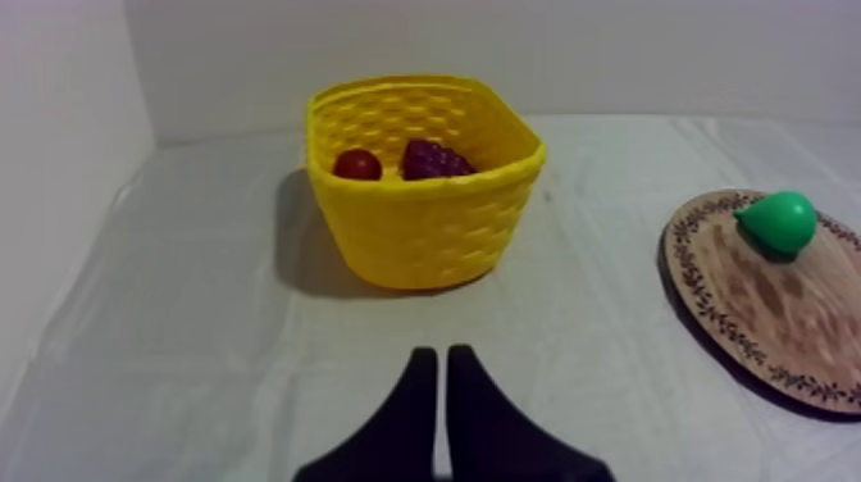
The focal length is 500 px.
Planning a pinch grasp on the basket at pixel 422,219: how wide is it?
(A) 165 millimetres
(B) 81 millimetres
(A) 165 millimetres

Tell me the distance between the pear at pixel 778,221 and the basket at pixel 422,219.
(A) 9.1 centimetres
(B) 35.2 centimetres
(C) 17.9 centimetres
(B) 35.2 centimetres

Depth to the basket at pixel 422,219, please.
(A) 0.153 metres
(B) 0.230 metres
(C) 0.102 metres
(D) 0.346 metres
(D) 0.346 metres

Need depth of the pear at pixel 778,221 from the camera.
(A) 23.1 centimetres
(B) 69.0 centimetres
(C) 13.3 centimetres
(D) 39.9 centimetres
(D) 39.9 centimetres

